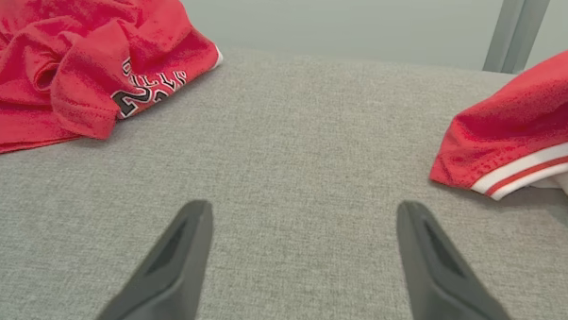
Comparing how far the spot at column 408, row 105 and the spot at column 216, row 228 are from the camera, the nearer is the spot at column 216, row 228.
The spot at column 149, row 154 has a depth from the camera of 27.7 cm.
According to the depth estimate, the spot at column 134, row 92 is 30.1 cm from the camera.
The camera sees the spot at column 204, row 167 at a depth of 26.8 cm.
